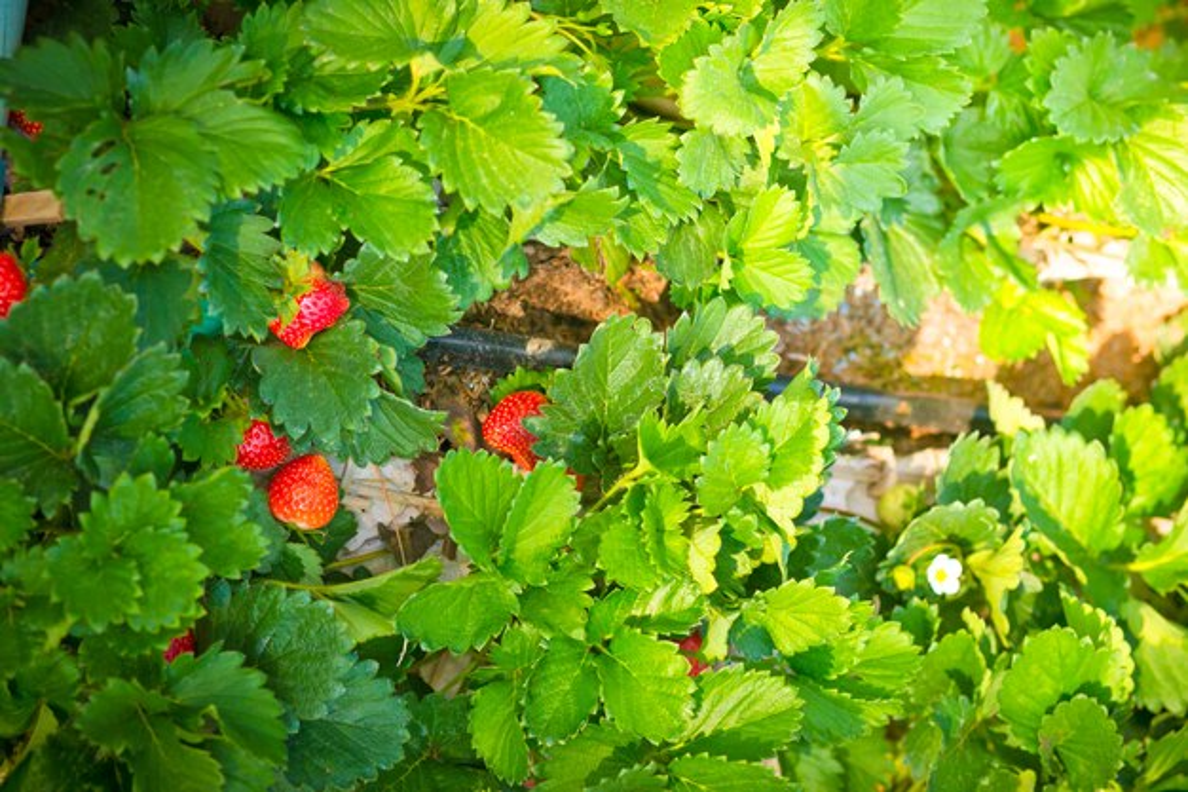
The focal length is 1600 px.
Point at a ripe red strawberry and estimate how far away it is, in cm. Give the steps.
Position in the image: (314, 310)
Endpoints: (283, 342), (336, 282)
Size in pixels = √((336 - 283)² + (342 - 282)²) = 80 px
Real size ≈ 3.6 cm
Depth = focal length × real size / size in pixels = 1600 × 3.6 / 80 = 72.0 cm
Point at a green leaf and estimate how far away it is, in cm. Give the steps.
Position in the image: (137, 185)
Endpoints: (63, 207), (217, 164)
Size in pixels = √((217 - 63)² + (207 - 164)²) = 160 px
Real size ≈ 6.4 cm
Depth = focal length × real size / size in pixels = 1600 × 6.4 / 160 = 64.0 cm
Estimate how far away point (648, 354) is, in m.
0.745
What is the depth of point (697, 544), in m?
0.718
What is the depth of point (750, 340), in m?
0.765
